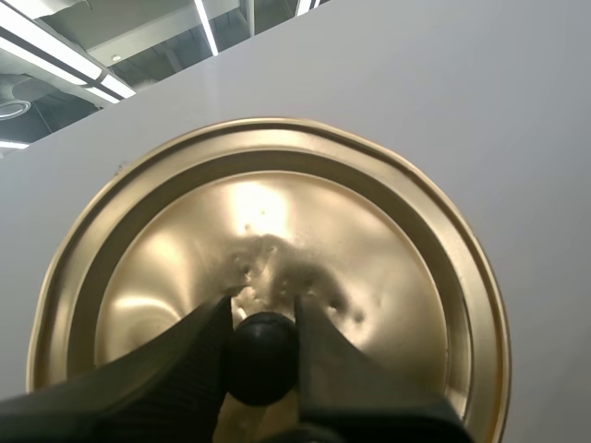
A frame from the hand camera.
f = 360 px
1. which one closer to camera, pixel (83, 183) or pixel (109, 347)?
pixel (109, 347)
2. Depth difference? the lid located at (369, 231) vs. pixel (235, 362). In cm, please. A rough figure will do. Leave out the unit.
3
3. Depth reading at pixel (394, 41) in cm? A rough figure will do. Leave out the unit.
37
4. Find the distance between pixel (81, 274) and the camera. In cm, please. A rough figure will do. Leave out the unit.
13
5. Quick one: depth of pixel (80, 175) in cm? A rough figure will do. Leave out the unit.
37
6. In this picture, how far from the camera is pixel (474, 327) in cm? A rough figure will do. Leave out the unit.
13
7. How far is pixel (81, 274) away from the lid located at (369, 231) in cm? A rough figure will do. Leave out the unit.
11
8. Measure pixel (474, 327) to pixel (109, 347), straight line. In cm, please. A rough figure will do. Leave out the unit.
14
